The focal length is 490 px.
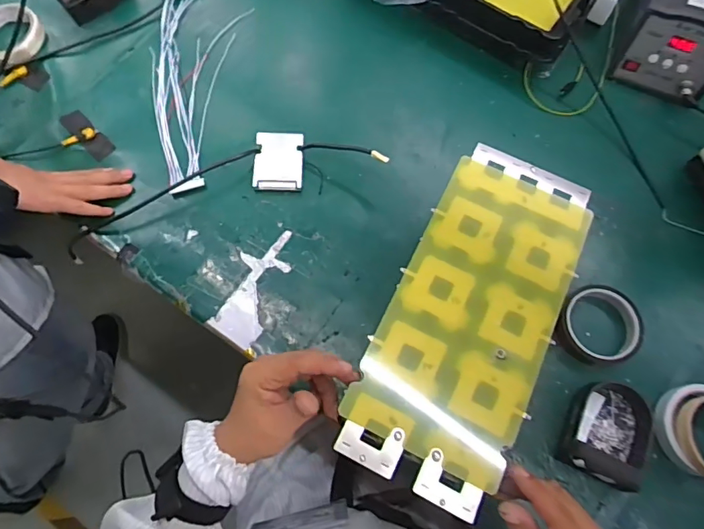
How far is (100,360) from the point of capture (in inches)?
43.75

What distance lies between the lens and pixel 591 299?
0.581m

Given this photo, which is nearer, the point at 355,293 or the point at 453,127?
the point at 355,293

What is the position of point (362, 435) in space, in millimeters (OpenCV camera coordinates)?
(8, 137, 393)

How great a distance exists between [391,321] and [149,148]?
40.8 centimetres

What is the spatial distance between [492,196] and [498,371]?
168 mm

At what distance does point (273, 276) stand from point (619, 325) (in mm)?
414

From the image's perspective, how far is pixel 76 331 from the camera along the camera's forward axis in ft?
2.603

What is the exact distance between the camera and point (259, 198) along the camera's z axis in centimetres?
61.2

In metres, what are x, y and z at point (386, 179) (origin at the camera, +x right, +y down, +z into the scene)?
(0.044, -0.108, 0.625)

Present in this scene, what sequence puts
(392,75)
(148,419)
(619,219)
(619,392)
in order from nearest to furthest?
(619,392)
(619,219)
(392,75)
(148,419)

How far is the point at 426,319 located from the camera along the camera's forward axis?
0.427m

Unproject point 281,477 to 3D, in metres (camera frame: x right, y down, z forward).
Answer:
(-0.095, 0.285, 0.658)

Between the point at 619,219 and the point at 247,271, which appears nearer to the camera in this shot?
the point at 247,271

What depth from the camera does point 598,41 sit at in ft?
2.367

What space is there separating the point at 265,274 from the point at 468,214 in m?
0.250

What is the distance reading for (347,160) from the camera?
0.631 metres

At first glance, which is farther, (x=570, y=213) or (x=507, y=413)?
(x=570, y=213)

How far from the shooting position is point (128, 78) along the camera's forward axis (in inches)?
26.13

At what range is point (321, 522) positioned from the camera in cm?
45.7

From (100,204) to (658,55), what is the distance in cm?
73.7

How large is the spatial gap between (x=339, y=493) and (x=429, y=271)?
340mm

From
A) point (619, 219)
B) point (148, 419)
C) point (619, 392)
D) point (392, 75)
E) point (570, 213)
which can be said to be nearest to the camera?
point (570, 213)
